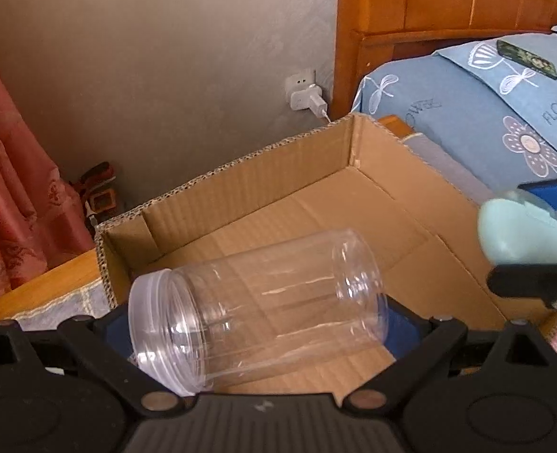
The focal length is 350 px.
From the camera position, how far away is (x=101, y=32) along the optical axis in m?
0.574

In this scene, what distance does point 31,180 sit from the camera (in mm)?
511

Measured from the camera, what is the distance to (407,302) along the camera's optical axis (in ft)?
0.850

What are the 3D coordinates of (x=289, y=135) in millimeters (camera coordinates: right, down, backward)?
(34, -267, -1015)

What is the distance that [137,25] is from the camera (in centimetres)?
60.3

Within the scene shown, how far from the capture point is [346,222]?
311mm

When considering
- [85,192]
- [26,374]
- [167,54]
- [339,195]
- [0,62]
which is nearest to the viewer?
[26,374]

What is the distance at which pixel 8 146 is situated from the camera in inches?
17.43

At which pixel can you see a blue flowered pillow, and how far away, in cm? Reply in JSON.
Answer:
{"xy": [515, 121], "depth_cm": 58.8}

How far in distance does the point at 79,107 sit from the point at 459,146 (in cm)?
77.6

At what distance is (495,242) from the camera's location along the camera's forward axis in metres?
0.138

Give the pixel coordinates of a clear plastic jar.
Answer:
[263, 307]

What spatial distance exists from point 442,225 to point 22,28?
30.33 inches

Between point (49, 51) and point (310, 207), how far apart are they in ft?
2.080

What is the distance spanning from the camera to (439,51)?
702 millimetres

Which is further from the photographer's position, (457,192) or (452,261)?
(452,261)

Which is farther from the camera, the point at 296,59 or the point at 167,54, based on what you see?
the point at 296,59

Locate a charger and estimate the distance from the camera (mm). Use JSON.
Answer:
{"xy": [308, 96], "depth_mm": 901}

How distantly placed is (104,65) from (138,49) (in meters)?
0.082

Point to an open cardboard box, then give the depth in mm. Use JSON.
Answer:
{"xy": [363, 198], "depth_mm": 327}

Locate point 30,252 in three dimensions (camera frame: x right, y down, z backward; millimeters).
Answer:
(-405, 47, -475)
